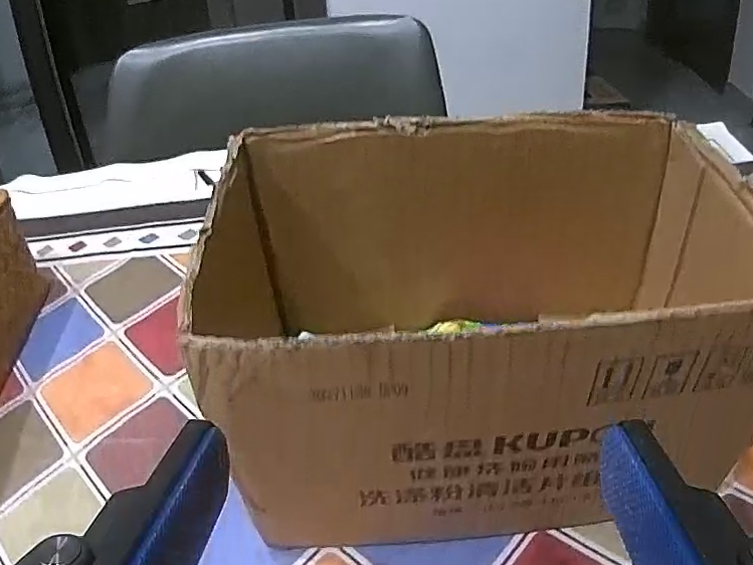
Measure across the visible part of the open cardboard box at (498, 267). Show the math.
Actual size ~ 20.2 cm
Endpoints: (490, 119), (513, 534)
Apparent size = sqrt((513 - 490)**2 + (534 - 119)**2) = 416 px
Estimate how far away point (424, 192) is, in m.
0.319
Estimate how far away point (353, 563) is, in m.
0.273
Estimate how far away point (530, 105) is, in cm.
142.5
